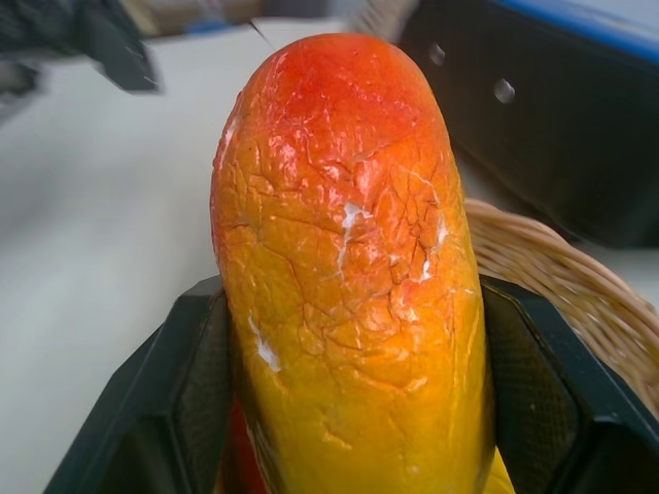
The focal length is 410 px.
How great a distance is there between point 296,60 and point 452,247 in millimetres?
46

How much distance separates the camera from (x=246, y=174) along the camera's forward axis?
74 mm

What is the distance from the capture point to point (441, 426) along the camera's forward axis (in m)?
0.064

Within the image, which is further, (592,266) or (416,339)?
(592,266)

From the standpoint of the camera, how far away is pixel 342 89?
0.075 metres

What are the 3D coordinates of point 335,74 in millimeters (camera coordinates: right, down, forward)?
(2, -32, 76)

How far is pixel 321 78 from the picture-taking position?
7.5 centimetres

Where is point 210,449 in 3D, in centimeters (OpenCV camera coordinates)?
(-1.9, 3.4, 6.7)

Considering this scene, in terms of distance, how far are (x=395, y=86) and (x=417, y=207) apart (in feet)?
0.082

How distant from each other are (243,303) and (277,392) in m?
0.016

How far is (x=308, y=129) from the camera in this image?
0.237 feet

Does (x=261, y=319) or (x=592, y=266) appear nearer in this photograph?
(x=261, y=319)

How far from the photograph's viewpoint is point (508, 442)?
0.234ft

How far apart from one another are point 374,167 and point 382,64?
24 millimetres

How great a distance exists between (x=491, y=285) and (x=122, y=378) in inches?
2.68

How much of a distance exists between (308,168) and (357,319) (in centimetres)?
2.7

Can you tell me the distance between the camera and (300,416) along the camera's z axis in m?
0.064

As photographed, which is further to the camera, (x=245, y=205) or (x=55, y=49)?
(x=55, y=49)

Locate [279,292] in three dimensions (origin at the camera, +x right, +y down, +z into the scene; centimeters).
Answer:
(-0.7, 0.8, 6.7)

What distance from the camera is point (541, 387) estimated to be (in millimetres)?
63

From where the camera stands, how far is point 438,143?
0.252ft
